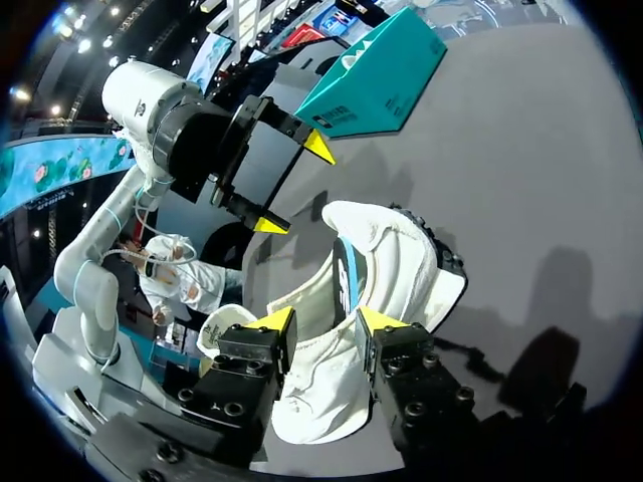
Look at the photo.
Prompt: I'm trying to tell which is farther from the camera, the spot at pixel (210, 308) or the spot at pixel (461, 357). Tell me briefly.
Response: The spot at pixel (210, 308) lies farther out.

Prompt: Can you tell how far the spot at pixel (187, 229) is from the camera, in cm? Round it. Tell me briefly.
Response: That's 234 cm.

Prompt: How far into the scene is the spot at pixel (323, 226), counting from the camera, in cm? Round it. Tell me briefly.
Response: Roughly 42 cm from the viewpoint.

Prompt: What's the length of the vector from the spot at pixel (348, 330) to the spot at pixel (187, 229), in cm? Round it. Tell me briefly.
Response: roughly 285 cm

